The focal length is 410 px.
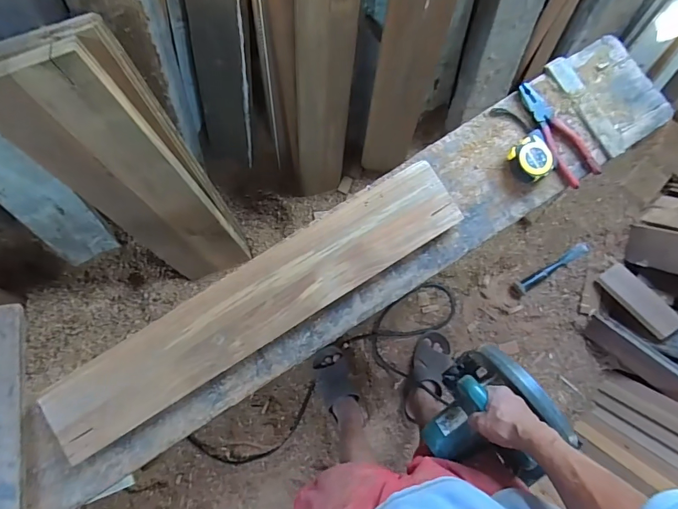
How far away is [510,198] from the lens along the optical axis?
2.254 feet

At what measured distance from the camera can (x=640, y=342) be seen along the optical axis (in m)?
1.14

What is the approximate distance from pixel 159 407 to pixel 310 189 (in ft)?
2.30

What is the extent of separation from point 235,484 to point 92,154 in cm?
97.9

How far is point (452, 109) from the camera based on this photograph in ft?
3.57

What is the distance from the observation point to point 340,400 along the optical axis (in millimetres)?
1203

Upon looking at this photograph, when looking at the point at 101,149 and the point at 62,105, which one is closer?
the point at 62,105

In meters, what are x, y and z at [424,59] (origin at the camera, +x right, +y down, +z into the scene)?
(0.167, -0.383, 0.811)

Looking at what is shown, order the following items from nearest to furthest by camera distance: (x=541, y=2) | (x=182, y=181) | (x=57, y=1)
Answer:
(x=57, y=1)
(x=182, y=181)
(x=541, y=2)

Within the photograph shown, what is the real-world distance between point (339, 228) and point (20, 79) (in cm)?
48.0

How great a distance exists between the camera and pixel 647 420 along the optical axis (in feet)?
3.65

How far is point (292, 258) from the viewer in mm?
633

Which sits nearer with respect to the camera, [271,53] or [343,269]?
[343,269]

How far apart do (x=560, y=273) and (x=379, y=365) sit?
0.60 metres

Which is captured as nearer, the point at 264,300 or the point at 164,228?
the point at 264,300

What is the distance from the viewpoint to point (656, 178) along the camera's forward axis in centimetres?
120.4

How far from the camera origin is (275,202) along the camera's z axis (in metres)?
1.14

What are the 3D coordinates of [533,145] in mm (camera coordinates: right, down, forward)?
(304, -172, 655)

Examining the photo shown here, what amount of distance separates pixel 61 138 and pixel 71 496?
54.5 centimetres

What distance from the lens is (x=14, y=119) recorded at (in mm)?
596

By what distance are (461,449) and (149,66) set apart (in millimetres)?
846

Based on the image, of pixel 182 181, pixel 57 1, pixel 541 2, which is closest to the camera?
pixel 57 1

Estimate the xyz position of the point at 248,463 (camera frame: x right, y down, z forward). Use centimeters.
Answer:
(-26.4, 60.7, 119.1)
